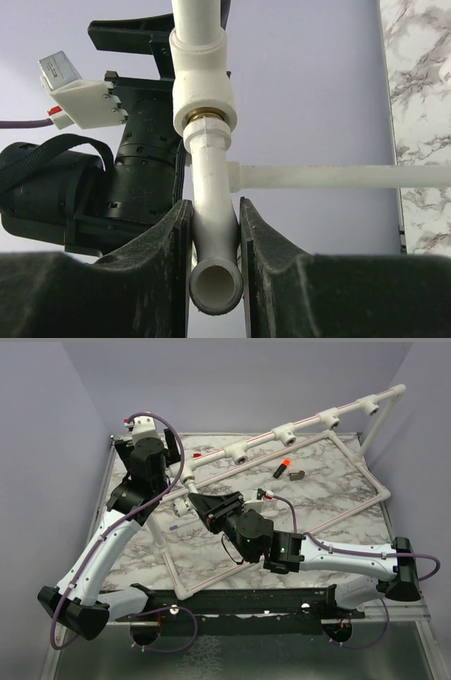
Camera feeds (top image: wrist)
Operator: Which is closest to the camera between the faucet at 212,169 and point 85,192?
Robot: the faucet at 212,169
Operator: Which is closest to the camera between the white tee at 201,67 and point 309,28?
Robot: the white tee at 201,67
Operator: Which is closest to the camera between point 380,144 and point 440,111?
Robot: point 440,111
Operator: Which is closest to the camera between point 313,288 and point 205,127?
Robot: point 313,288
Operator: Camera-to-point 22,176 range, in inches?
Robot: 7.4 in
